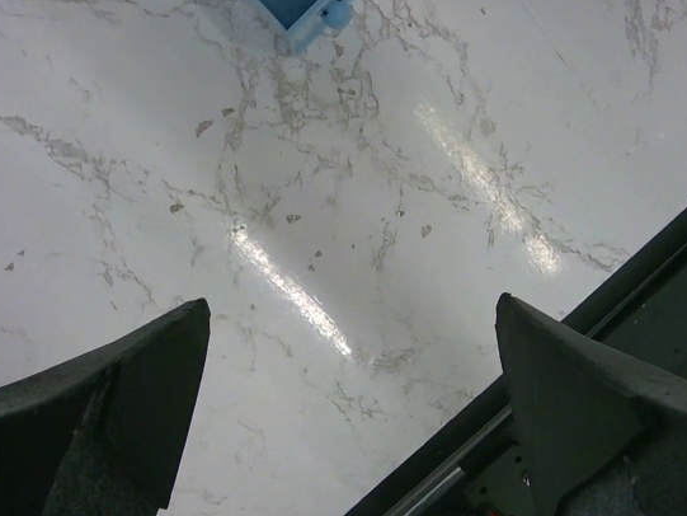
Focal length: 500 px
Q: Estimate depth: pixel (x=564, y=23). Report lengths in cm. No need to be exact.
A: 37 cm
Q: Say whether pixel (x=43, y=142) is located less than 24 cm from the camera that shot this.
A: no
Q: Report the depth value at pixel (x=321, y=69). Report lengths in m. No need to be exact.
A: 0.36 m
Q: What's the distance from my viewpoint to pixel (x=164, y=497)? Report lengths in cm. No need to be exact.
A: 12 cm
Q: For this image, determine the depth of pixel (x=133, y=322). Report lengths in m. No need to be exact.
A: 0.38 m
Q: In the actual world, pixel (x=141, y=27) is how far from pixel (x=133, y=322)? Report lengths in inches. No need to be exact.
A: 8 in
